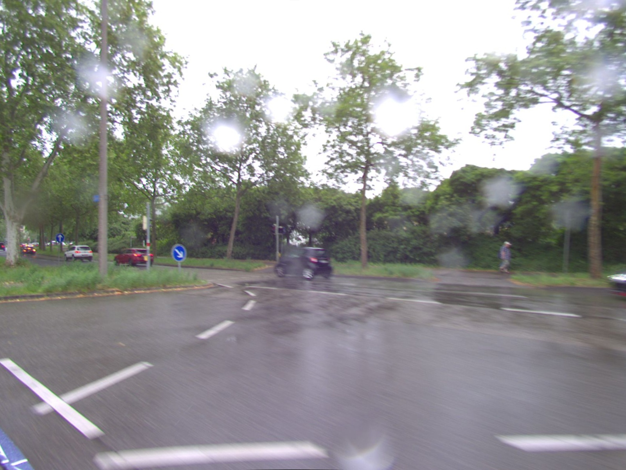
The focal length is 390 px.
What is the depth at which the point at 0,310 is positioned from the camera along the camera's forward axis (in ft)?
27.1

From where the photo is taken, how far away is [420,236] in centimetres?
2662

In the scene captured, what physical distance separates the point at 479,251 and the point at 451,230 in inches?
77.7

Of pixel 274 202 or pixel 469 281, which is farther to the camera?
pixel 274 202

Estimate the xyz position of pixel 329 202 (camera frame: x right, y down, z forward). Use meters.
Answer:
(1.23, -2.40, 29.98)

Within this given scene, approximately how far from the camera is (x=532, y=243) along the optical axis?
22579mm

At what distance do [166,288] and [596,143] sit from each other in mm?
19205

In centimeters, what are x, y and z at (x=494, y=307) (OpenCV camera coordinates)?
(1043, 404, 2296)

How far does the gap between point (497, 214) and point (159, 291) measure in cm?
1941

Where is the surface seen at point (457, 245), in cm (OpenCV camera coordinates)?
(894, 65, 2457)

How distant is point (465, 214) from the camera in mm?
23598

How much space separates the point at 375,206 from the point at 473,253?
900cm

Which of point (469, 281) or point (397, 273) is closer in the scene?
point (469, 281)

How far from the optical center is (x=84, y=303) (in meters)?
11.4

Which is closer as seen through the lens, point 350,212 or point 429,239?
point 429,239

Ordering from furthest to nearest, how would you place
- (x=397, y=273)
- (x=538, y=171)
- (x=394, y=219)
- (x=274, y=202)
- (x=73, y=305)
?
(x=274, y=202) → (x=394, y=219) → (x=538, y=171) → (x=397, y=273) → (x=73, y=305)

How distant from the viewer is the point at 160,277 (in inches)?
575

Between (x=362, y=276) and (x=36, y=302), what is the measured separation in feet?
46.1

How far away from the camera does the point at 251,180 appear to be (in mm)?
29451

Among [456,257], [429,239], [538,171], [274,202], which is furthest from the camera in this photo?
[274,202]

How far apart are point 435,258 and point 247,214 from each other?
17.2 m

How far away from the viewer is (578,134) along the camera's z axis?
16.8m

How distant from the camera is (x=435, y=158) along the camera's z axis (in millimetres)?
17955
